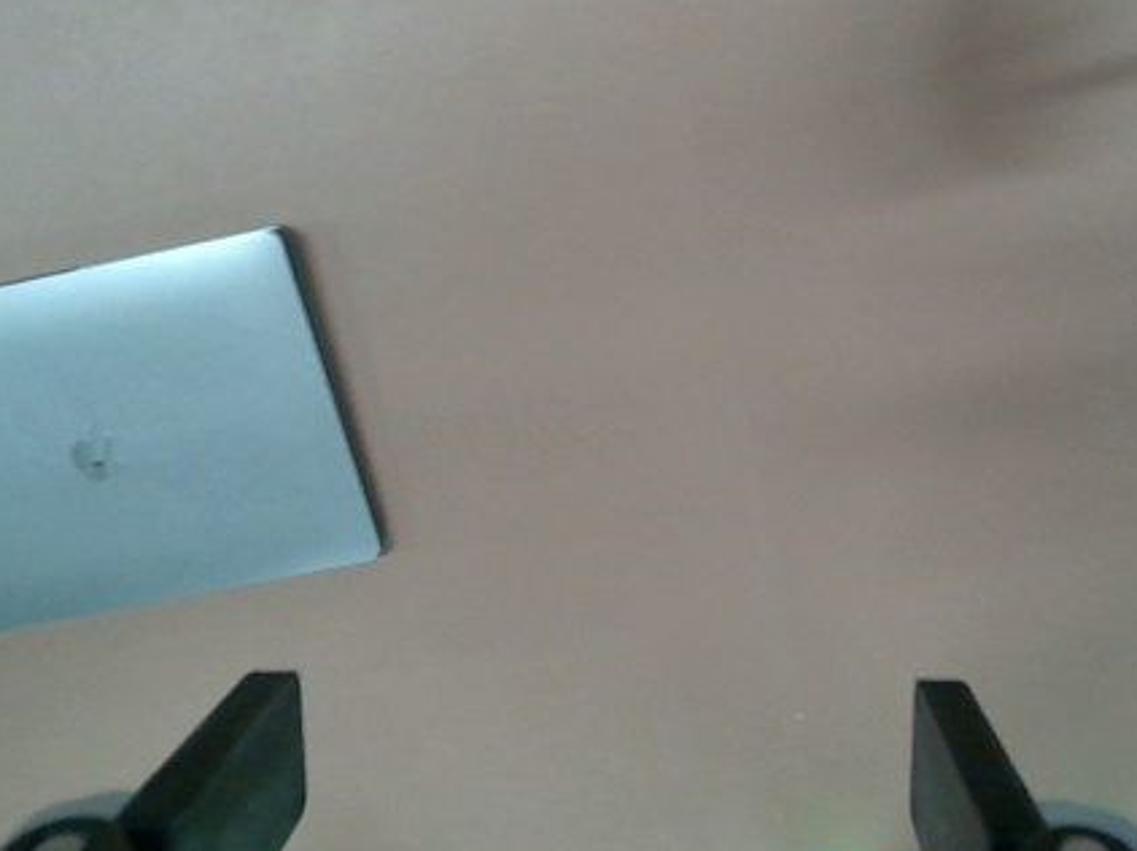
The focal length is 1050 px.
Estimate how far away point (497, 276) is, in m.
0.608
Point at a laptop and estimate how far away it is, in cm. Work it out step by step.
Pixel: (106, 437)
Edge pixels: (57, 276), (127, 605)
Size in the image = √((127 - 57)² + (605 - 276)²) = 336 px
Actual size ≈ 21.1 cm
Depth = focal length × actual size / size in the image = 1050 × 21.1 / 336 = 65.9 cm
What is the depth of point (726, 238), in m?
0.602
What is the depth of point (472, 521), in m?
0.645
